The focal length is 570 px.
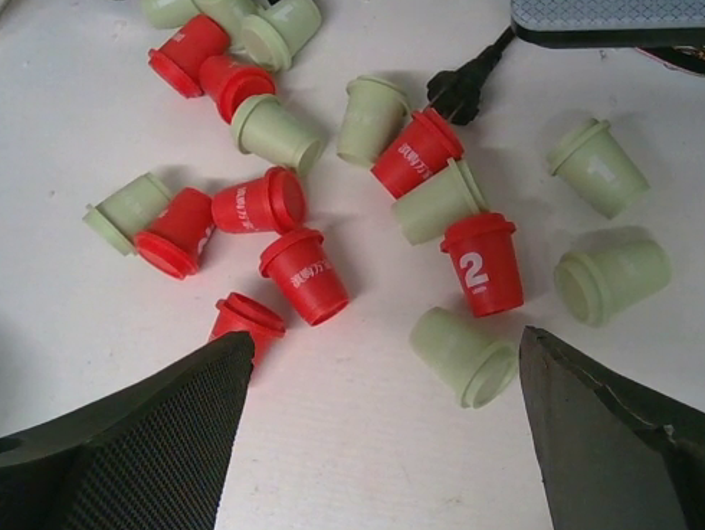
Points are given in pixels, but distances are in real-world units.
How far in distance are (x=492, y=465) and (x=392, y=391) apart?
57mm

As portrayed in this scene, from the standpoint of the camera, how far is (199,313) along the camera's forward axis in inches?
12.13

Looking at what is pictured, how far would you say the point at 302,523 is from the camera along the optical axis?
0.258m

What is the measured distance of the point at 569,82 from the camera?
30.1cm

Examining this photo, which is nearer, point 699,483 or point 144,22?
point 699,483

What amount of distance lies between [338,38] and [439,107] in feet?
0.309

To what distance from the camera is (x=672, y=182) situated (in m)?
0.270

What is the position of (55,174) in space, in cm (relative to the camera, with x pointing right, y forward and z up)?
(-18.6, 36.5, 5.6)

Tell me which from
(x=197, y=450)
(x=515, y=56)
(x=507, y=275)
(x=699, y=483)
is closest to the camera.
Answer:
(x=699, y=483)

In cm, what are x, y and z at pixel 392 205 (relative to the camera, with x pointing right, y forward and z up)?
(2.1, 30.2, 3.2)

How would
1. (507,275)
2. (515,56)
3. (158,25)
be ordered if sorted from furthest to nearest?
(158,25)
(515,56)
(507,275)

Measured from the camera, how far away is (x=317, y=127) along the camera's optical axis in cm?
33.0

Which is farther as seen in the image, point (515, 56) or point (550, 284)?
point (515, 56)

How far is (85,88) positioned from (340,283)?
0.776 feet

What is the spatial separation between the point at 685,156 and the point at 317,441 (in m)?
0.230

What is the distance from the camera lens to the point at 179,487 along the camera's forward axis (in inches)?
4.08

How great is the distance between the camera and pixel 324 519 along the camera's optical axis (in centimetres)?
25.7

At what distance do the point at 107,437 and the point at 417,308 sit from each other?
21.0cm

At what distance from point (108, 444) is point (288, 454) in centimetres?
20.3

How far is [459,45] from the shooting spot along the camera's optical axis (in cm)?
32.5

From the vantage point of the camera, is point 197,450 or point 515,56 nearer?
point 197,450

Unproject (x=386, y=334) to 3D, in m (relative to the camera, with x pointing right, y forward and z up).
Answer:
(0.017, 0.279, -0.035)

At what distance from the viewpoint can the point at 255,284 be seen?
306 mm
